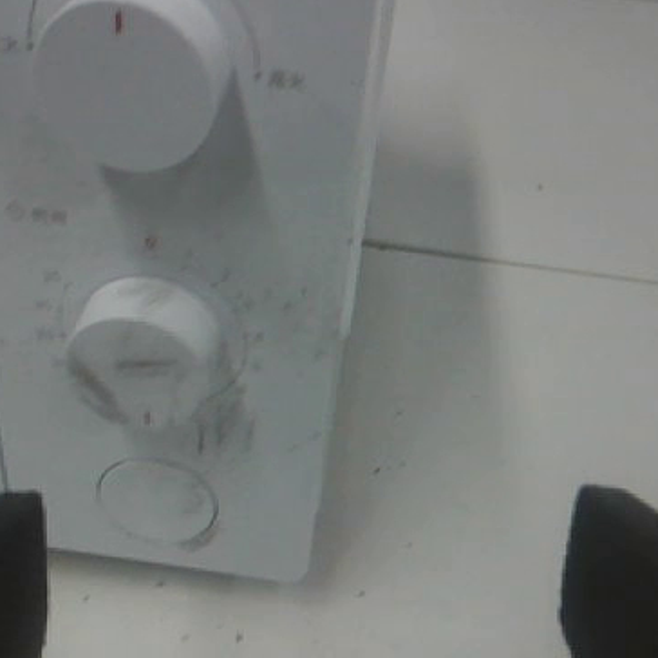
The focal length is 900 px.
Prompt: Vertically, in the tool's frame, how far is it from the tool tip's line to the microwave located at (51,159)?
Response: 1.3 in up

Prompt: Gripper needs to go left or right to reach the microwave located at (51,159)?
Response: Left

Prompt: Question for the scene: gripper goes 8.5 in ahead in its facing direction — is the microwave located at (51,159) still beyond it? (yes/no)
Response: No

